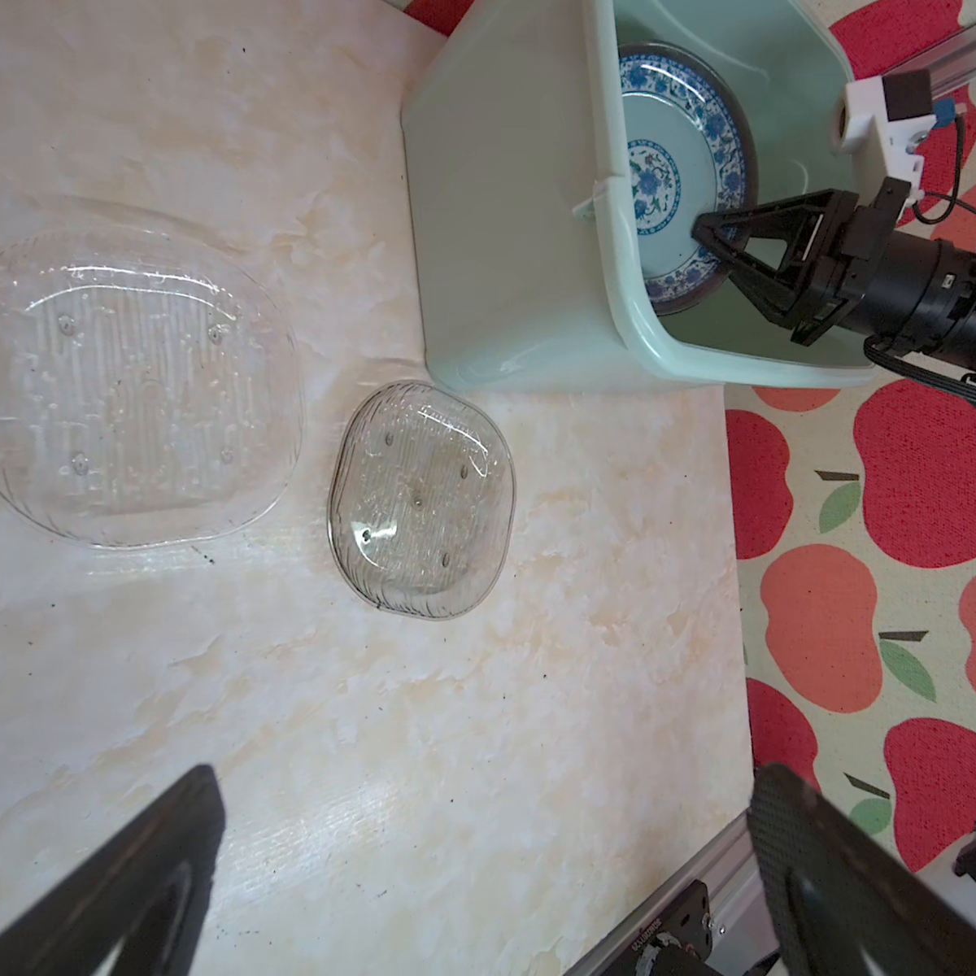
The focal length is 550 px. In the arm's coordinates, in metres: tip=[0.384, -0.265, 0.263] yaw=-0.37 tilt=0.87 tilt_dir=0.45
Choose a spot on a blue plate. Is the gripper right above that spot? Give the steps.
Blue plate: at (688, 137)
Where the gripper would land: (182, 632)
Error right in the image ~ 0.245 m
Error up in the image ~ 0.288 m
Image right, in the arm's axes = (cos(yaw), sin(yaw)) = (cos(-0.37), sin(-0.37)) = (0.932, -0.362)
Image up, in the arm's axes = (-sin(yaw), cos(yaw)) = (0.362, 0.932)
Move = error right * image right + error up * image up = 0.245 * (0.932, -0.362) + 0.288 * (0.362, 0.932) = (0.333, 0.180) m
Target = tip + move = (0.384, -0.265) + (0.333, 0.180) = (0.717, -0.085) m
Distance to move = sqrt(0.333**2 + 0.180**2) = 0.379 m
Lined up (within 0.02 m)? 0.379 >= 0.02, so no
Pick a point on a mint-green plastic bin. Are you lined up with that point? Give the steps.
Mint-green plastic bin: at (536, 310)
Where the gripper would land: (182, 632)
Error right in the image ~ 0.134 m
Error up in the image ~ 0.158 m
Image right, in the arm's axes = (cos(yaw), sin(yaw)) = (cos(-0.37), sin(-0.37)) = (0.932, -0.362)
Image up, in the arm's axes = (-sin(yaw), cos(yaw)) = (0.362, 0.932)
Move = error right * image right + error up * image up = 0.134 * (0.932, -0.362) + 0.158 * (0.362, 0.932) = (0.182, 0.099) m
Target = tip + move = (0.384, -0.265) + (0.182, 0.099) = (0.566, -0.166) m
Distance to move = sqrt(0.182**2 + 0.099**2) = 0.207 m
Lined up (within 0.02 m)? 0.207 >= 0.02, so no
